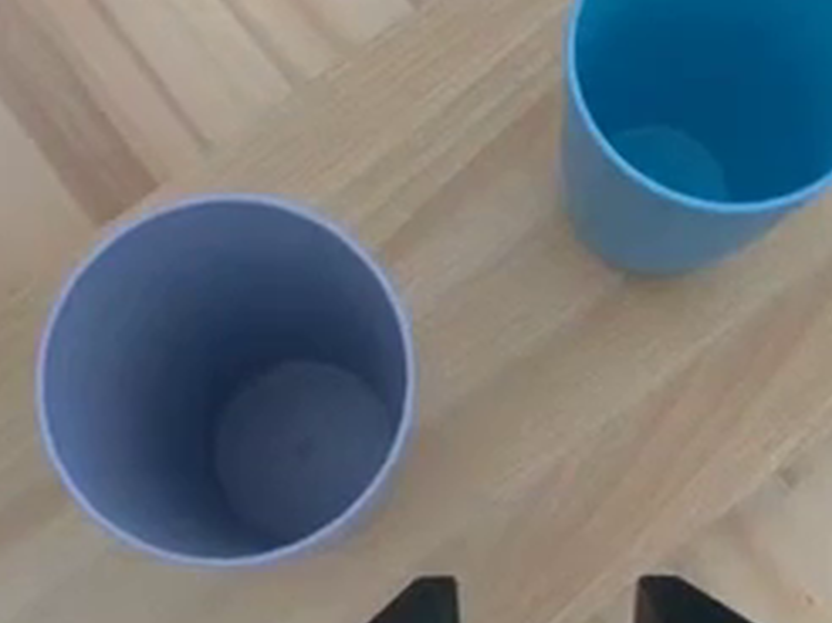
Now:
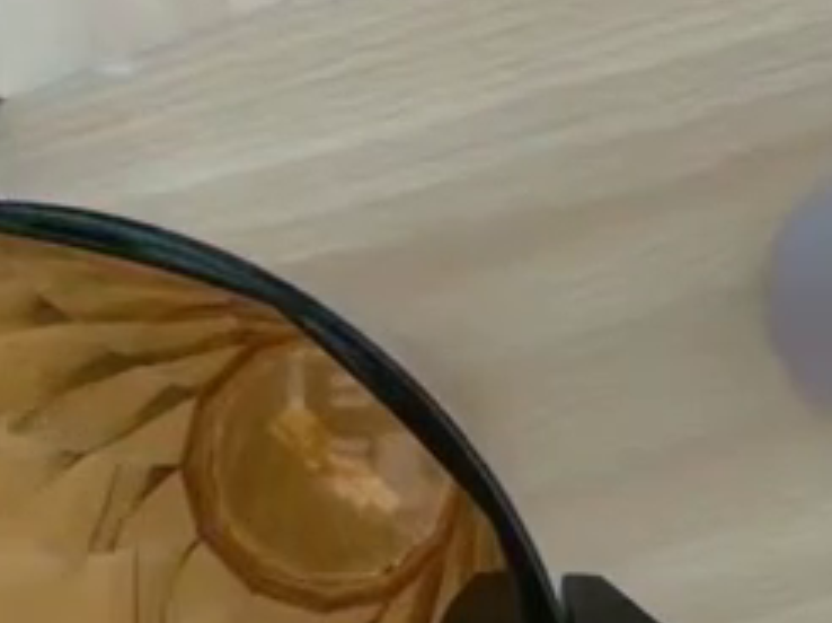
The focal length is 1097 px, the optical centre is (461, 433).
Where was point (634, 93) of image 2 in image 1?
hidden
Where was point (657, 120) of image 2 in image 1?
hidden
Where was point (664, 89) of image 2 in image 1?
hidden
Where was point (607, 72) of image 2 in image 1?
hidden
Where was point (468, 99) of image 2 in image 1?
out of view
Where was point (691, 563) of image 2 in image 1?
out of view
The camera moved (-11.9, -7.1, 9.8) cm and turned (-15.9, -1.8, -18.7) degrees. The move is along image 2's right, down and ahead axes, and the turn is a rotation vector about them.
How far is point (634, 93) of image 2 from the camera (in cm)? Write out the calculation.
Same point in image 1: hidden, so can't triangulate
Depth by eye ≈ 23.4 cm
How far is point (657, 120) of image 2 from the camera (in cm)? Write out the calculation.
Same point in image 1: hidden, so can't triangulate
Depth by eye ≈ 23.5 cm
